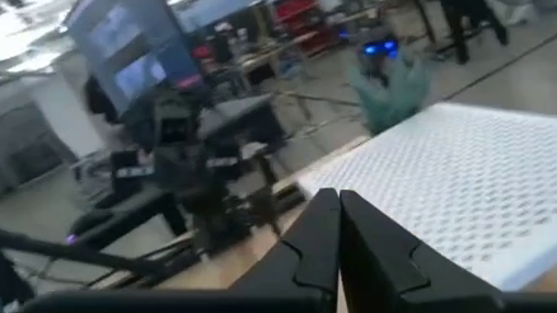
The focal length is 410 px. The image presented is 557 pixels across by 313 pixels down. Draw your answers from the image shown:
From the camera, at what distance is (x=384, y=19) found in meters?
5.108

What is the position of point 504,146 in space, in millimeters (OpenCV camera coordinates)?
(213, -9, 377)

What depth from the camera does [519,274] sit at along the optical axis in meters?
0.244

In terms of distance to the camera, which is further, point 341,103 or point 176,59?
point 341,103

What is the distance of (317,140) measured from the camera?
408.8 cm

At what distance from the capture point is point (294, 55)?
17.461ft

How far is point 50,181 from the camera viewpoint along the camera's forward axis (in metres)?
5.260

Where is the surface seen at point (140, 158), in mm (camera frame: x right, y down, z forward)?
(-193, 2, 591)

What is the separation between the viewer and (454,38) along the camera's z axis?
4318 mm

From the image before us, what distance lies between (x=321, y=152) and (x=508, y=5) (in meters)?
2.842

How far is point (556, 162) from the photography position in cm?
32.0

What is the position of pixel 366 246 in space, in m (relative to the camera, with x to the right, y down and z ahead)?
(0.016, 0.016, 0.073)

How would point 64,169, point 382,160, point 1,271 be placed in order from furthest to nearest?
1. point 64,169
2. point 1,271
3. point 382,160

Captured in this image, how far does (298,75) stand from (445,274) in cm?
541.6

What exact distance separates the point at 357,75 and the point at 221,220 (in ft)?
1.291

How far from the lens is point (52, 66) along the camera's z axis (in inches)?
197.64

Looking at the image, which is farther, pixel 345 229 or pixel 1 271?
pixel 1 271

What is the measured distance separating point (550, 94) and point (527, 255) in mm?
3022

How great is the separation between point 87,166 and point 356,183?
14.885 feet

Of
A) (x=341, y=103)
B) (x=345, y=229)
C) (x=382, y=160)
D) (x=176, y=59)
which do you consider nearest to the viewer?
(x=345, y=229)

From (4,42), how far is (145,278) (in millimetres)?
5231

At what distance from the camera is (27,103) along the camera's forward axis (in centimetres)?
501.4

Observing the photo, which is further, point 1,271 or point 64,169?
point 64,169
